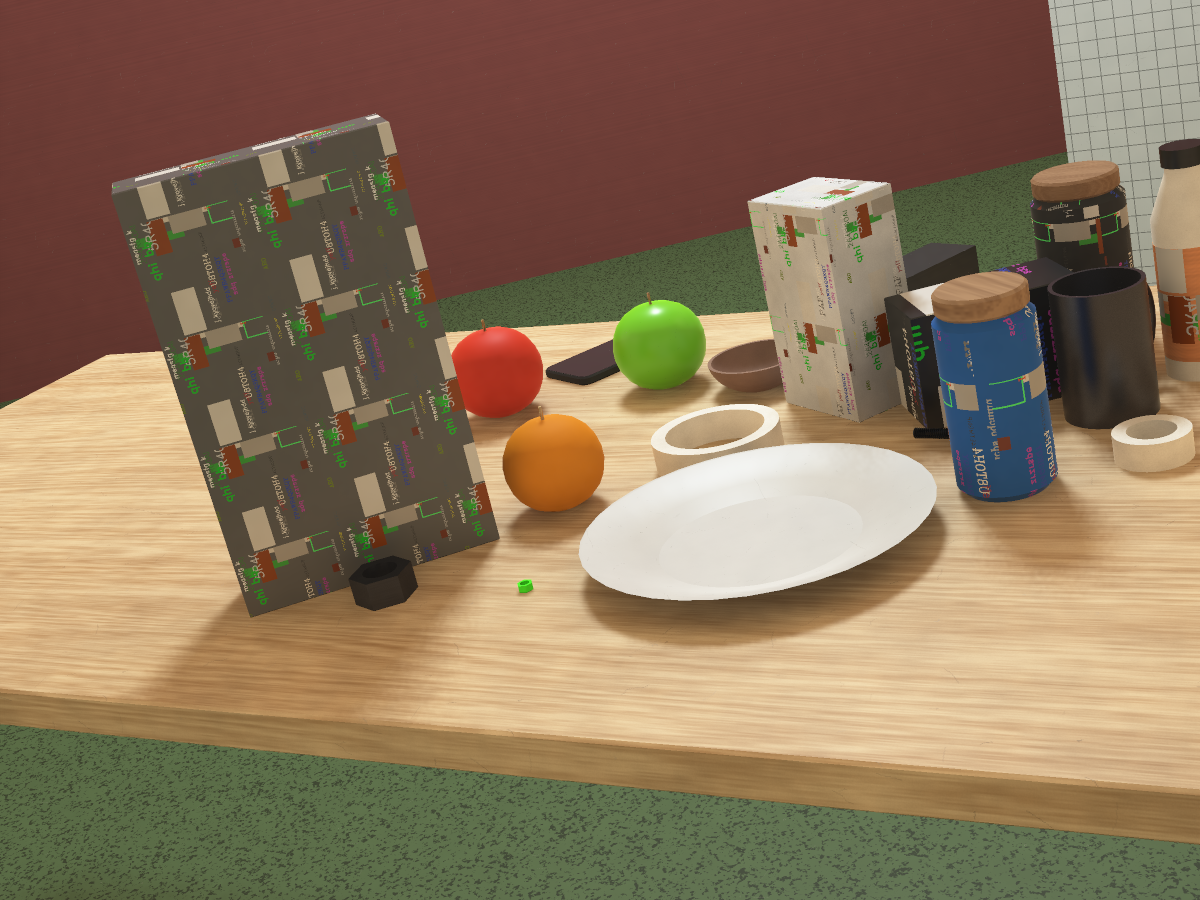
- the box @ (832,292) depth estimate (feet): 4.0
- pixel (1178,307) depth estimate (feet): 3.8
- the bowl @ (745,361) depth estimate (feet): 4.6
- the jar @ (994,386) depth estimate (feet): 3.4
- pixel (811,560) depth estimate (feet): 3.4
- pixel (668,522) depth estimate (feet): 3.7
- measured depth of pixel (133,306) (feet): 14.7
